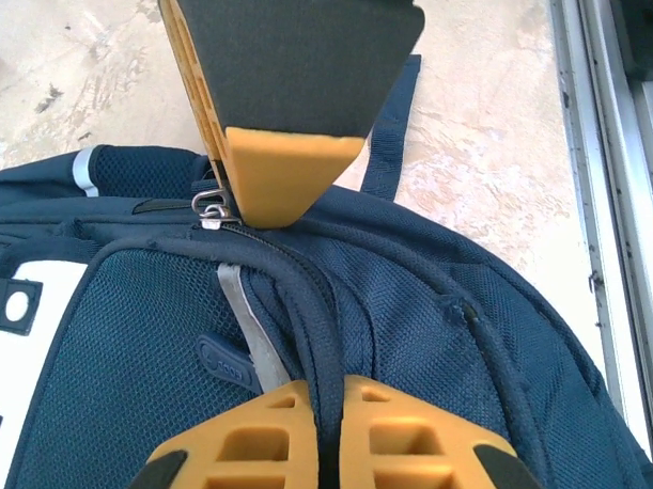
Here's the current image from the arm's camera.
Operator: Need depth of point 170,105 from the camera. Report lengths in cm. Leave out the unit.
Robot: 35.3
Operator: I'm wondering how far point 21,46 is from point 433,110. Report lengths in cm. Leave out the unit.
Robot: 43.8
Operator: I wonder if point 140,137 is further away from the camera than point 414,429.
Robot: yes
